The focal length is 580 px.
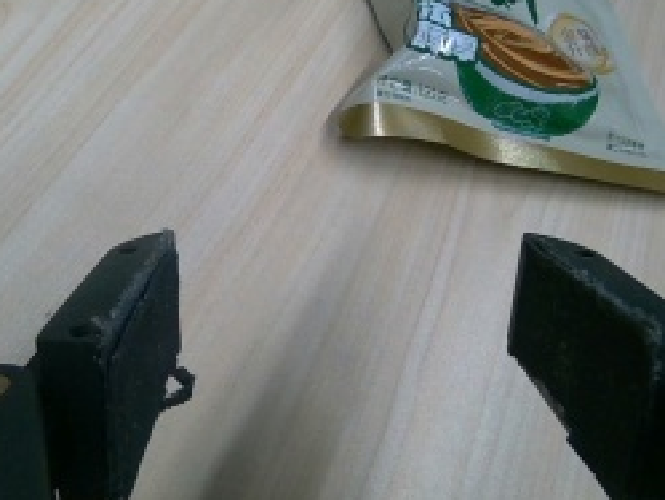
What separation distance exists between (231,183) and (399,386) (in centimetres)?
7.2

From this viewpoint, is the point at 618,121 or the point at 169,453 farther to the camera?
the point at 618,121

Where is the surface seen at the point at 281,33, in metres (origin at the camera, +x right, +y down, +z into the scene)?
(-0.017, -0.073, 0.193)

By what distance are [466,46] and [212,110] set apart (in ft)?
0.262

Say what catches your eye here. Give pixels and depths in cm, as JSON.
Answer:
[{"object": "green pouch", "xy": [511, 38], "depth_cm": 19.1}]

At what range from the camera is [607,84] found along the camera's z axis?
0.214m

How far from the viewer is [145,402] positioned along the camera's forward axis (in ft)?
0.264

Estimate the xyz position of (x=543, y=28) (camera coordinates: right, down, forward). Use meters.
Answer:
(0.077, -0.081, 0.215)

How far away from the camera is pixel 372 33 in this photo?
20.4cm

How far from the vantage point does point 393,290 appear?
162 millimetres

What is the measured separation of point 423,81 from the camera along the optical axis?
175 mm

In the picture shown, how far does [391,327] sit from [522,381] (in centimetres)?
3.9

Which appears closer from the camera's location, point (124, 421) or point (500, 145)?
point (124, 421)

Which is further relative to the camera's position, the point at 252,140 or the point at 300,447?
the point at 252,140

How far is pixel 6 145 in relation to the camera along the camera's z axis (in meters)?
0.150

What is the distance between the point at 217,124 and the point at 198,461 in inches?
3.72

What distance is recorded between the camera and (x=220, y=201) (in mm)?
160

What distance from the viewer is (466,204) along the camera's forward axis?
0.597 feet
